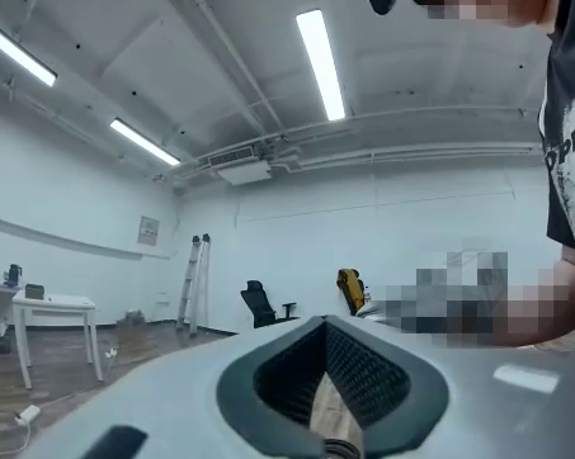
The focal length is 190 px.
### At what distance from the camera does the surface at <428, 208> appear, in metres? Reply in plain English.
The depth of the surface at <428, 208> is 2.603 m.

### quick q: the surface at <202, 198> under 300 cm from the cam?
No

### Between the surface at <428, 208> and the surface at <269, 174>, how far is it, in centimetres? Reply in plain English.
The Euclidean distance from the surface at <269, 174> to the surface at <428, 208> measures 297.0 cm.

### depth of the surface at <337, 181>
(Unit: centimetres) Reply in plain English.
From where the picture was taken, the surface at <337, 181> is about 336.7 cm away.

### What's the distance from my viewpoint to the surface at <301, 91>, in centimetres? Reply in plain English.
The camera is separated from the surface at <301, 91> by 247.0 cm.

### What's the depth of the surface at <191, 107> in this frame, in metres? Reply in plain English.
The distance between the lens and the surface at <191, 107> is 2.804 m.

